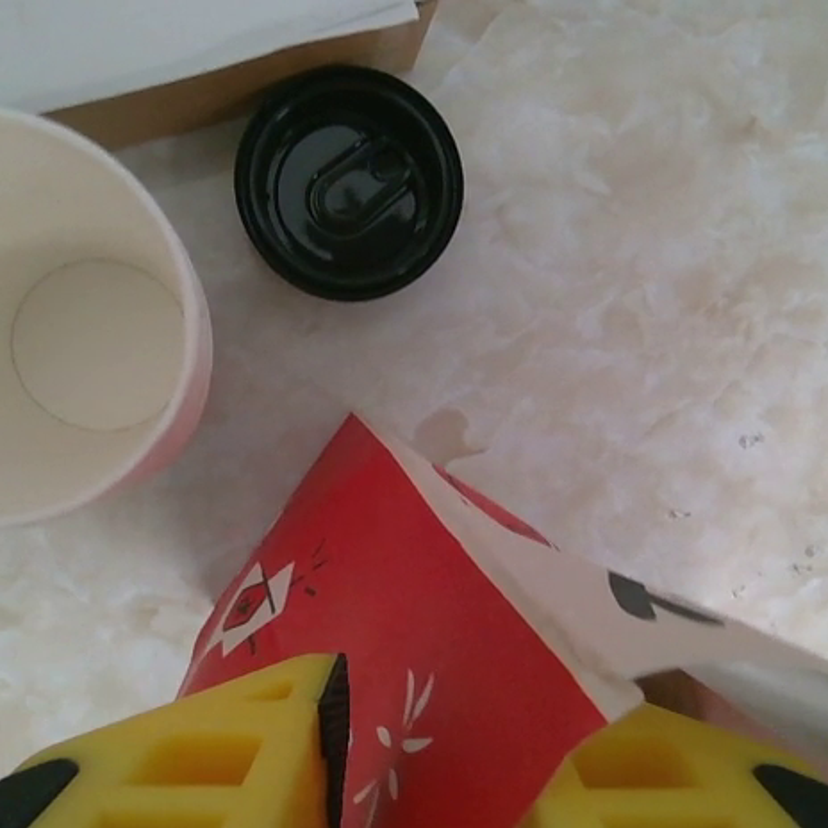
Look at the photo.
Is the black lid located right or left of the gripper in the camera view? -> Left.
Can you confirm whether the brown cardboard box located at <184, 106> is to the right of the gripper? Write 1 for yes and 0 for no. -> 0
To move away from the black lid, should the gripper go up or down in the image? -> Down.
